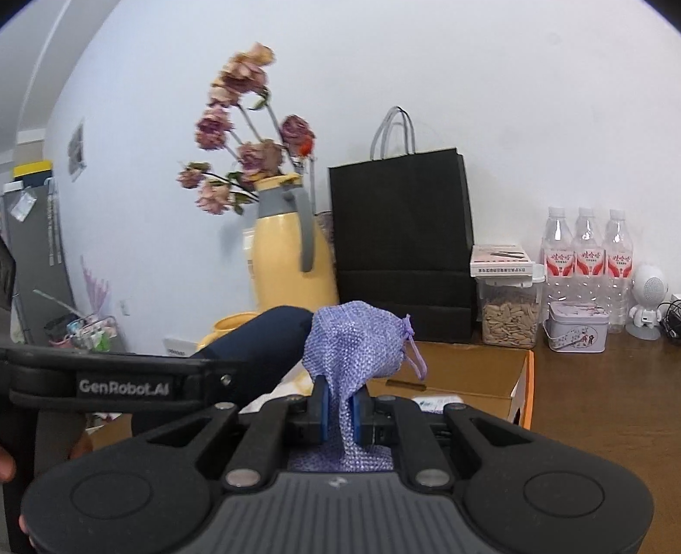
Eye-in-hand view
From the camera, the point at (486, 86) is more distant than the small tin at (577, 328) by 9 cm.
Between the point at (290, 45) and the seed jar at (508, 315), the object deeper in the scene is the point at (290, 45).
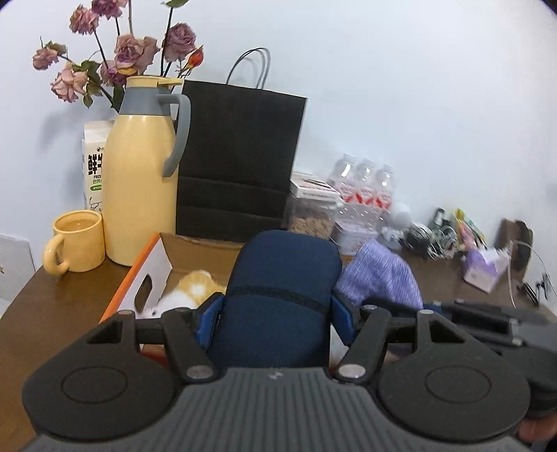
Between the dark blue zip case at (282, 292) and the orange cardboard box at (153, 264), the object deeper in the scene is the orange cardboard box.
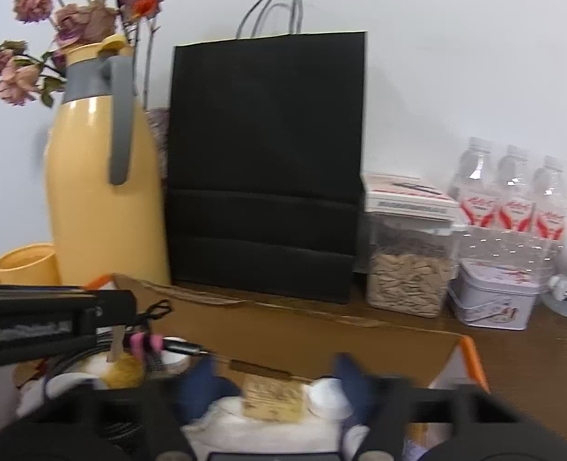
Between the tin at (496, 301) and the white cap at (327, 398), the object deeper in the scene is the tin.
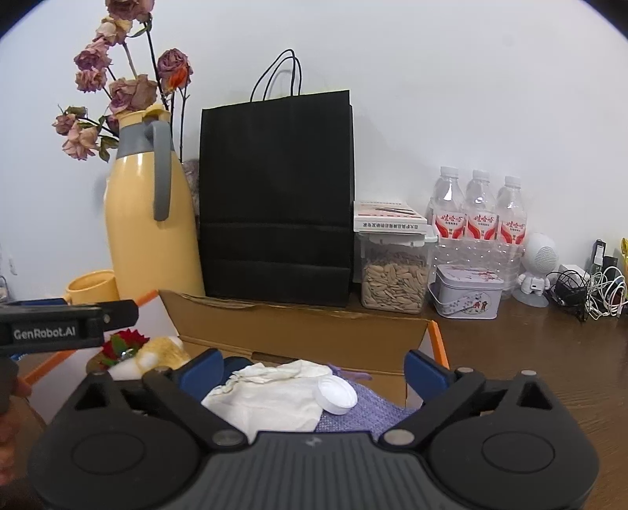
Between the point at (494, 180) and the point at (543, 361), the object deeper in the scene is the point at (494, 180).
